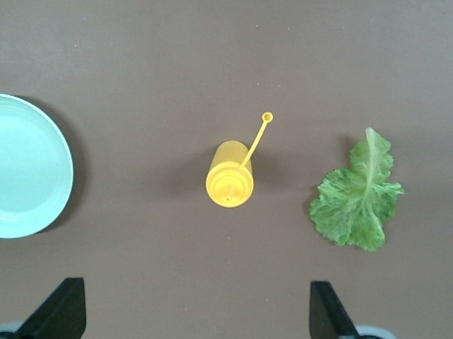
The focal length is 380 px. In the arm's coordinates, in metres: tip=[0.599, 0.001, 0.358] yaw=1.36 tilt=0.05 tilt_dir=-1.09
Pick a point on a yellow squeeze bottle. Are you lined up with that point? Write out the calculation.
Yellow squeeze bottle: at (228, 180)
Where the gripper would land: (221, 179)
Error right in the picture: about 0.008 m
Error up in the picture: about 0.000 m
Picture right, in the arm's axes = (cos(yaw), sin(yaw)) = (cos(1.36), sin(1.36)) = (0.209, 0.978)
Picture up, in the arm's axes = (-sin(yaw), cos(yaw)) = (-0.978, 0.209)
Move = error right * picture right + error up * picture up = 0.008 * (0.209, 0.978) + 0.000 * (-0.978, 0.209) = (0.002, 0.008) m
Target = tip + move = (0.599, 0.001) + (0.002, 0.008) = (0.601, 0.009) m
Distance to move = sqrt(0.002^2 + 0.008^2) = 0.008 m
Lined up (within 0.02 m)? 0.008 < 0.02, so yes
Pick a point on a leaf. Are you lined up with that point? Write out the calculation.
Leaf: at (352, 208)
Where the gripper would land: (221, 179)
Error right in the picture: about 0.169 m
Error up in the picture: about -0.071 m
Picture right, in the arm's axes = (cos(yaw), sin(yaw)) = (cos(1.36), sin(1.36)) = (0.209, 0.978)
Picture up, in the arm's axes = (-sin(yaw), cos(yaw)) = (-0.978, 0.209)
Move = error right * picture right + error up * picture up = 0.169 * (0.209, 0.978) + (-0.071) * (-0.978, 0.209) = (0.105, 0.150) m
Target = tip + move = (0.599, 0.001) + (0.105, 0.150) = (0.704, 0.151) m
Distance to move = sqrt(0.105^2 + 0.150^2) = 0.183 m
Lined up (within 0.02 m)? 0.183 >= 0.02, so no
